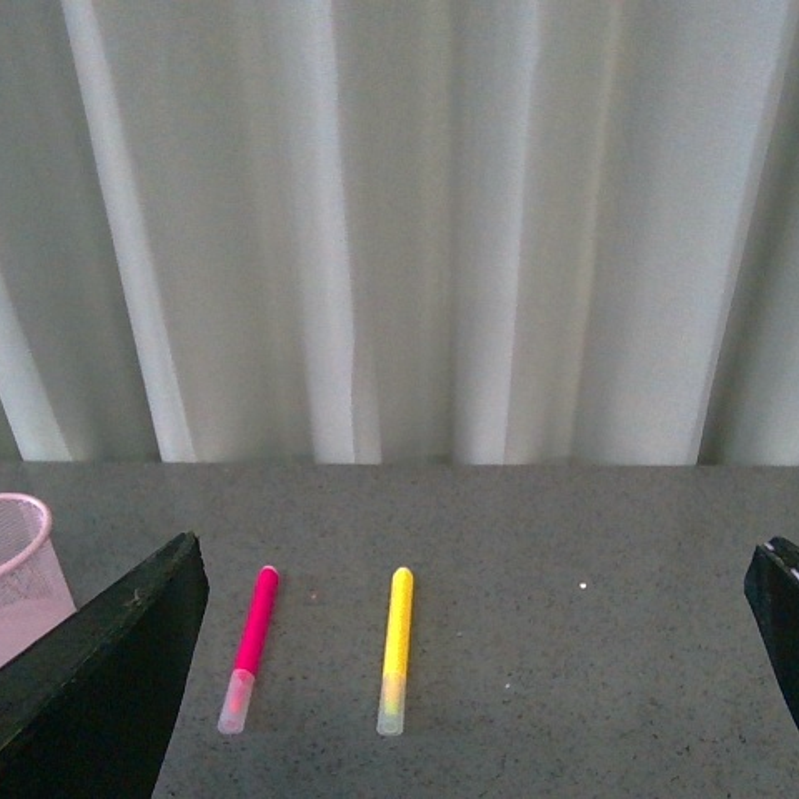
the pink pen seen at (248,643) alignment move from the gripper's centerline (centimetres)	left 11.7 / down 28.7
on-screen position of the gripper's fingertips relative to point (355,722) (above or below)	above
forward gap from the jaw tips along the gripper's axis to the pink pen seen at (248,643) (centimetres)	22.7
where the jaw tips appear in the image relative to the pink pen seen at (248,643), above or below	above
